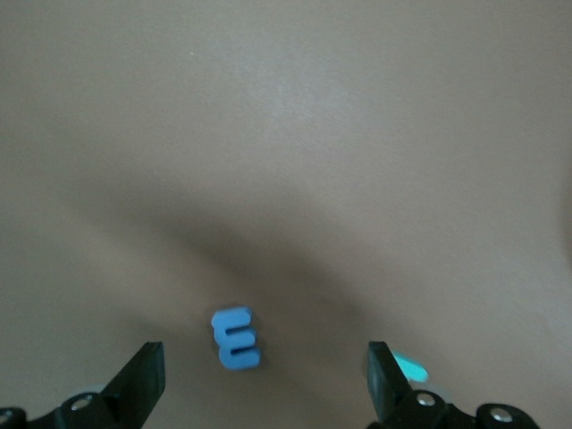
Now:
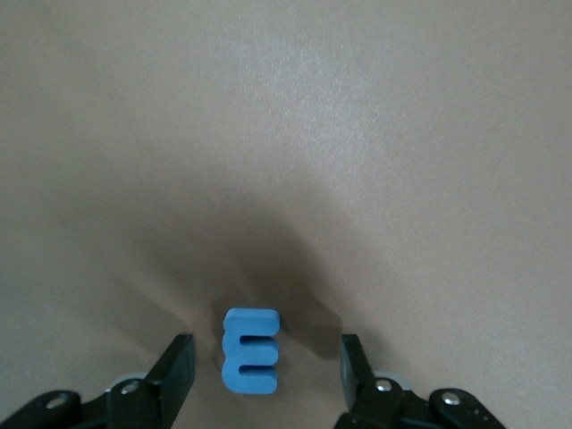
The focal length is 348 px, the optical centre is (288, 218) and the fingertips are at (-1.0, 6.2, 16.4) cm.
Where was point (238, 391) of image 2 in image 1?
[232, 367]
